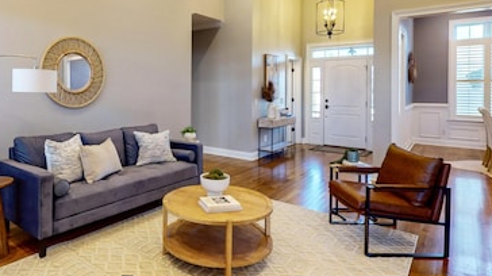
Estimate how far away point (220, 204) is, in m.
2.73
